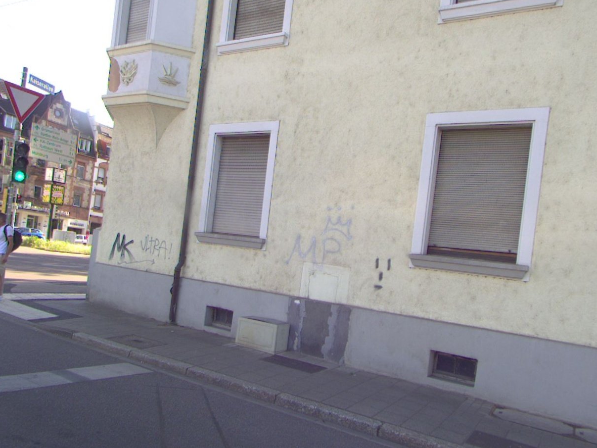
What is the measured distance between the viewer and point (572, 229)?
590 cm

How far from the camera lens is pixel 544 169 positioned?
6.14 m

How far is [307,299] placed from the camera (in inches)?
299

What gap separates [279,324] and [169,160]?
403 centimetres

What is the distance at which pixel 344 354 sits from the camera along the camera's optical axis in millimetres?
7083

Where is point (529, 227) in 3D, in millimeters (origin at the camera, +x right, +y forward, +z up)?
(2876, 6127, -51)

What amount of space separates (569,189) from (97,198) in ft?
227

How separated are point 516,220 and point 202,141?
554 centimetres

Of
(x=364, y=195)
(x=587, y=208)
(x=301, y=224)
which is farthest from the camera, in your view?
(x=301, y=224)

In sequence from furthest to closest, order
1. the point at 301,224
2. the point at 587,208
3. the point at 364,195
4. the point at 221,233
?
the point at 221,233
the point at 301,224
the point at 364,195
the point at 587,208

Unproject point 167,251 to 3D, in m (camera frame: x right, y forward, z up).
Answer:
(-2.50, 9.29, -0.50)

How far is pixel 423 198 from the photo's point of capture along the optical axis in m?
6.85

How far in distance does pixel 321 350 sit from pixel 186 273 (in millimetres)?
3113

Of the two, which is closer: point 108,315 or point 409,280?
point 409,280

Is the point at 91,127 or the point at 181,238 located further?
the point at 91,127

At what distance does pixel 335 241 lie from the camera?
7.50m

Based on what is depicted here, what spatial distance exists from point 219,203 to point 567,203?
558 centimetres

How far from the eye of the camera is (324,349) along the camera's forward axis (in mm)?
7275

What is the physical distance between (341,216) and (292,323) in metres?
1.80

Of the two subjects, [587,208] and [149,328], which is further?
[149,328]

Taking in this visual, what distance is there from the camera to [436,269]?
6.59 meters

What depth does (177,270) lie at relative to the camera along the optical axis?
29.0 feet

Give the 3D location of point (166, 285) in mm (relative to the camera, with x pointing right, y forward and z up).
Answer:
(-2496, 9125, -1120)
